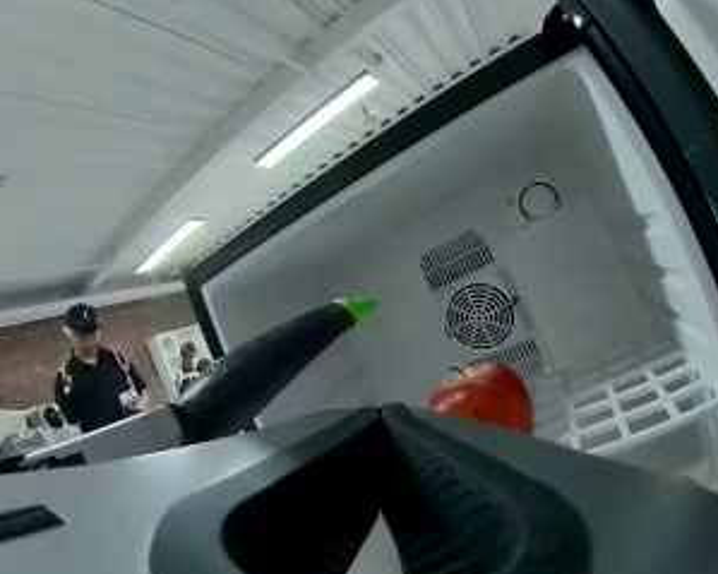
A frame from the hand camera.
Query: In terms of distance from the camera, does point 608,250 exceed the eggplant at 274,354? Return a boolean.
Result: true
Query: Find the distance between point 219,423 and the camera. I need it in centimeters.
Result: 20.7
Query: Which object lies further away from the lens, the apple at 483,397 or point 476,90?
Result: apple at 483,397
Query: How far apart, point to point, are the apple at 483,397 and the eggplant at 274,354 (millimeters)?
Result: 149
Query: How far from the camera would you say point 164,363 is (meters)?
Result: 4.473
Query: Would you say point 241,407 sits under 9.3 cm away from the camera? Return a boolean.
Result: false
